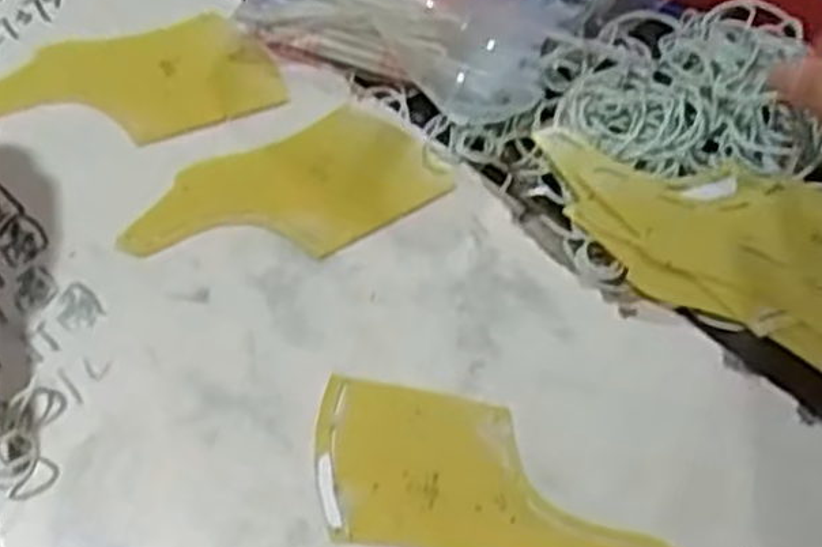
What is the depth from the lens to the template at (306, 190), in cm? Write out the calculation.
Opposite edges: (132, 254), (422, 143)
Real span across the view ≈ 14.8 cm
Span in the image = sqrt((422 - 132)^2 + (254 - 143)^2) = 311 px
Focal length ≈ 980 px
Depth = focal length * real span / span in the image = 980 * 14.8 / 311 = 46.6 cm
